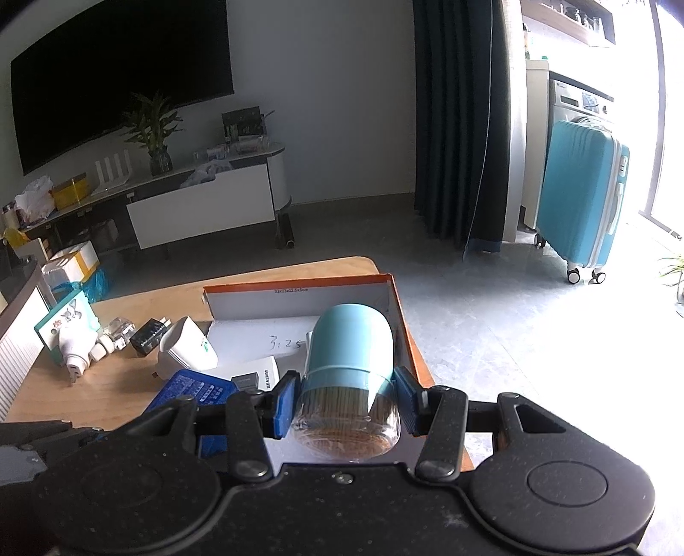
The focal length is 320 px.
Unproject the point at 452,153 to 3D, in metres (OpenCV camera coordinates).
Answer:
(0.429, -0.585, 1.125)

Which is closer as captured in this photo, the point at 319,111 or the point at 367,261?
the point at 367,261

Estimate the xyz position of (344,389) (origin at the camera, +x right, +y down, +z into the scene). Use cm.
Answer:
(0.0, 3.3, 11.6)

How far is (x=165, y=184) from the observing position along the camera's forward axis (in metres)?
1.093

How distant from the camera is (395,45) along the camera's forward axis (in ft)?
3.822

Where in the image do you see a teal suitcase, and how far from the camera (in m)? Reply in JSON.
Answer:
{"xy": [581, 205], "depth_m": 0.907}

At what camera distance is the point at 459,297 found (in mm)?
1023

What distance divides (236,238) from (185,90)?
0.796m

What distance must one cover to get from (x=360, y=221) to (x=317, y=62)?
2.739ft

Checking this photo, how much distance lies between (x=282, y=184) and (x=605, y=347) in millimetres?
1382

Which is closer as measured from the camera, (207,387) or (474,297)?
(207,387)

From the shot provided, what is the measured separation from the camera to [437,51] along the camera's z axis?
967 mm

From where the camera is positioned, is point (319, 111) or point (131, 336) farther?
point (319, 111)

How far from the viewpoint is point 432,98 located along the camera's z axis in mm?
1133

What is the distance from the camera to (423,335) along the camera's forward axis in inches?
35.08

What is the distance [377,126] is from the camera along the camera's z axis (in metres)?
1.423

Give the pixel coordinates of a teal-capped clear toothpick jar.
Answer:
(348,376)

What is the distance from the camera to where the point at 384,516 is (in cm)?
4.5

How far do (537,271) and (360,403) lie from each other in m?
1.291
